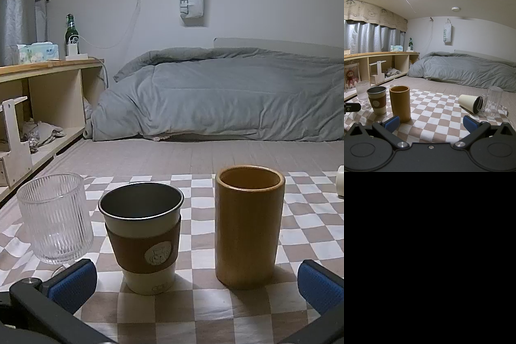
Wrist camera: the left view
[request] Distance of the grey duvet at (279, 96) relative to the spot at pixel (184, 83)? Report lengths in centimetres. Tell me briefly.
[reply] It comes to 38.6 centimeters.
[request] Depth to the sleeved steel cup at (142, 235), please. Report lengths in centimetres. Tell me briefly.
[reply] 27.5 centimeters or so.
[request] how far away is the grey duvet at (279, 96) from the camera in this shot
Report lengths in centimetres. Tell me briefly.
[reply] Roughly 115.7 centimeters from the viewpoint.
[request] In the actual world, the sleeved steel cup at (142, 235) is how far from the tall brown cup at (248, 225)? Report lengths in centimetres. Tell me briefly.
[reply] Roughly 10.1 centimeters in a straight line.
[request] How far does the tall brown cup at (248, 225) lie from the point of view of this shot? Report lengths in centimetres. Tell me briefly.
[reply] The camera is 28.3 centimeters from the tall brown cup at (248, 225).
[request] Tell me how much more distant the spot at pixel (156, 22) is than the spot at pixel (123, 258). Report lengths in centimetres. Tell me briefly.
[reply] Just about 111.4 centimeters.
[request] Please tell me the depth of the spot at pixel (285, 209) as seen from the camera. Report lengths in centimetres. Tell me briefly.
[reply] Estimated at 47.3 centimeters.
[request] What's the distance from my viewpoint to the spot at pixel (233, 254)? Report lengths in centimetres. Tell me briefly.
[reply] Roughly 30.2 centimeters from the viewpoint.
